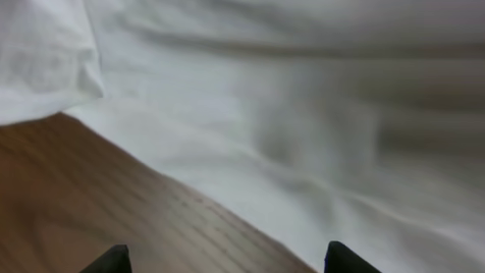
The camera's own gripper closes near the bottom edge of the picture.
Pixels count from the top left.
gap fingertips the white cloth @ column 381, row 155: 9 centimetres
